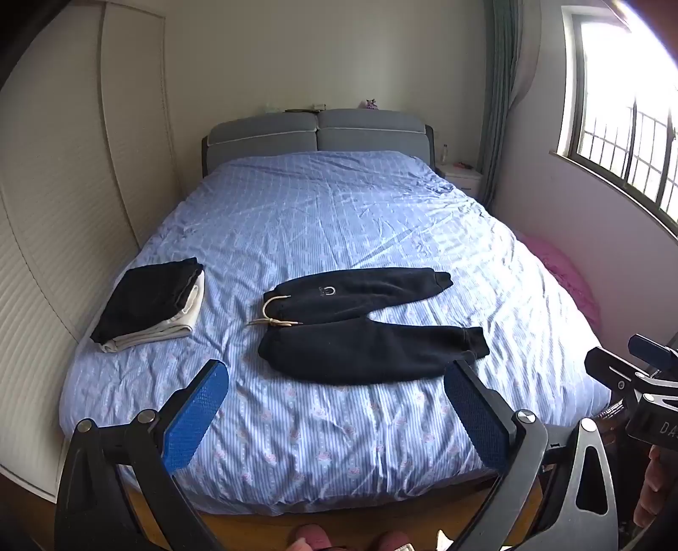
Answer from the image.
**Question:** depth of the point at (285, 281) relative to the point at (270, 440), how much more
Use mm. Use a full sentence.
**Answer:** Behind the point at (270, 440), at a greater camera distance, sits the point at (285, 281), by 301 mm.

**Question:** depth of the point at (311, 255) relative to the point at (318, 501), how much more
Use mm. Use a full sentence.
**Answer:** Behind the point at (318, 501), at a greater camera distance, sits the point at (311, 255), by 418 mm.

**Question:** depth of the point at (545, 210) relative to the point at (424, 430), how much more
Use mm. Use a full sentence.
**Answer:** Behind the point at (424, 430), at a greater camera distance, sits the point at (545, 210), by 980 mm.

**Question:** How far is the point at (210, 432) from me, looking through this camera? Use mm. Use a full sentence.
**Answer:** The range from the camera to the point at (210, 432) is 419 mm.

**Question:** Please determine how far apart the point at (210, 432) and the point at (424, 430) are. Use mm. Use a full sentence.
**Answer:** The actual distance between the point at (210, 432) and the point at (424, 430) is close to 420 mm.

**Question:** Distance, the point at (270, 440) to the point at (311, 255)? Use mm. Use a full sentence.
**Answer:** The vector from the point at (270, 440) to the point at (311, 255) has a length of 552 mm.

